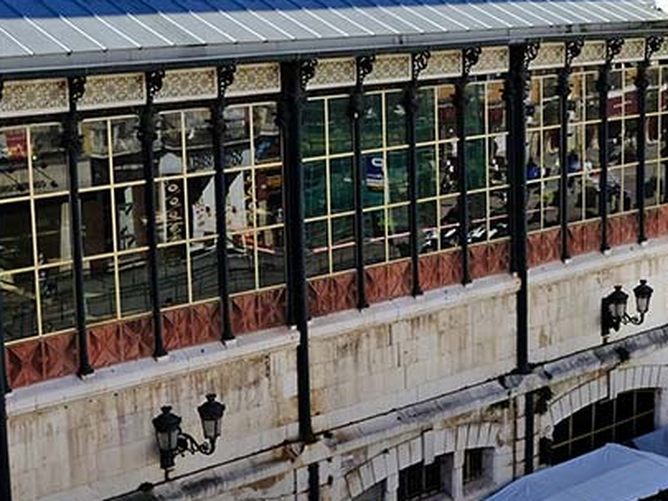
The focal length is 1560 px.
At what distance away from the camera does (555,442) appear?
3004 centimetres

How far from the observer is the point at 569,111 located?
95.2 feet

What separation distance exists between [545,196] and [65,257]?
10.3 metres

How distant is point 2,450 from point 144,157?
179 inches

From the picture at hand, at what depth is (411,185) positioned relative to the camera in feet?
86.3

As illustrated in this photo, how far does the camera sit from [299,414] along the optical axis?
82.6ft

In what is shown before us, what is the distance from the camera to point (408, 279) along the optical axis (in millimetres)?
26518

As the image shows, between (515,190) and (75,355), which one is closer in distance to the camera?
(75,355)

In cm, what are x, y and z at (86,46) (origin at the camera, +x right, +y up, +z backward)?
(-335, 277, -2126)

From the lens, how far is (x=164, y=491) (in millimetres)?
23410

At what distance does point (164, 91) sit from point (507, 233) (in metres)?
8.12

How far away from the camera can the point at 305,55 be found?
78.1 ft

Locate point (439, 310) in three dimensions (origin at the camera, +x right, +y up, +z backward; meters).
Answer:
(1.83, -1.04, -27.03)

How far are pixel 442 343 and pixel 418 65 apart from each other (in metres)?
4.94

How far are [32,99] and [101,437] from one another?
16.4 feet

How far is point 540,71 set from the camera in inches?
1114

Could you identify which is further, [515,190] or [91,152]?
[515,190]

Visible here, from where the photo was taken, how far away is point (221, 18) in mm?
23798

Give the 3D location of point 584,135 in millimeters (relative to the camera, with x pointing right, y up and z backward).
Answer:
(4759, 2175, -29502)

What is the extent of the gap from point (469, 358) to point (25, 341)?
9135 millimetres
